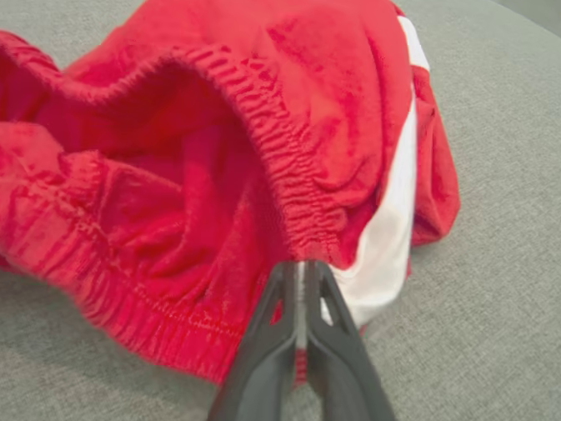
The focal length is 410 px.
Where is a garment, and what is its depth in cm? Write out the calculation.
Pixel: (226, 149)
Opposite edges: (97, 46), (192, 372)
Size in pixels = sqrt((192 - 97)^2 + (372 - 46)^2) = 340 px
Actual size ≈ 10.8 cm
Depth = focal length * actual size / size in pixels = 410 * 10.8 / 340 = 13.0 cm
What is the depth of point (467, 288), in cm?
17.9
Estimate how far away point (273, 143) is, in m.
0.104
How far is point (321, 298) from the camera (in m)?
0.092
